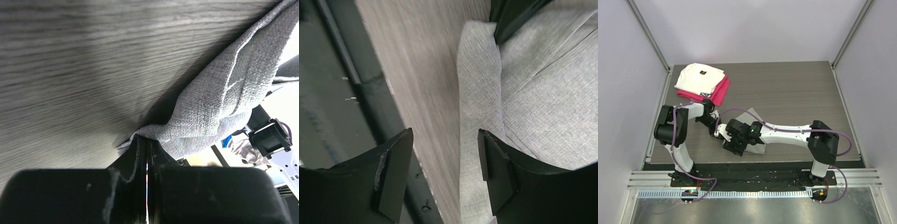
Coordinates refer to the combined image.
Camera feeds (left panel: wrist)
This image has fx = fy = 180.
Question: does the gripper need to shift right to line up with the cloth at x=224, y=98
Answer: Yes.

